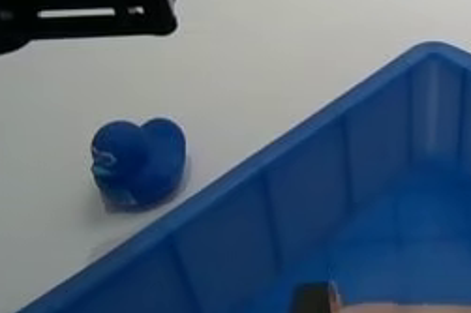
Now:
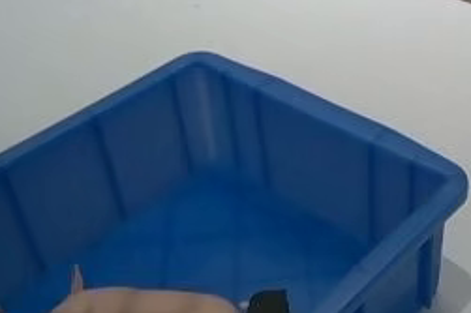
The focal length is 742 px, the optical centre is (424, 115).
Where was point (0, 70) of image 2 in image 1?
[196, 42]
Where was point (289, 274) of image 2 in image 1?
out of view
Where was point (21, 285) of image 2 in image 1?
[264, 283]
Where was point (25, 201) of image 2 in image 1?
[277, 200]
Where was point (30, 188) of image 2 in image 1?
[282, 187]
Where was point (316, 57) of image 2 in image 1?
out of view
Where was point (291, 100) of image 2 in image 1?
out of view
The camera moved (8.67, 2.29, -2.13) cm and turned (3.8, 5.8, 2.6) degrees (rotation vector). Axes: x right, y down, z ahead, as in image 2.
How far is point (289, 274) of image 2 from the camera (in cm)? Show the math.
In image 1: out of view, so can't triangulate
Depth by eye ≈ 36.4 cm
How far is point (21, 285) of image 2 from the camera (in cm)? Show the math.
In image 1: (264, 283)
Lens distortion: small
With the camera's turn undone = (264, 283) rotated by (-3.8, -5.8, -2.6) degrees = (189, 350)
Disparity in x = 189 − 21 = 168 px
Pixels from centre = 189 − 424 = -235 px
Depth = (focal length × move right − pixels from centre × move ahead) ÷ disparity = (742 × 8.67 − (-235) × (-2.13)) ÷ 168 = (6433.14 − 500.55) ÷ 168 = 5932.59 ÷ 168 = 35.3 cm
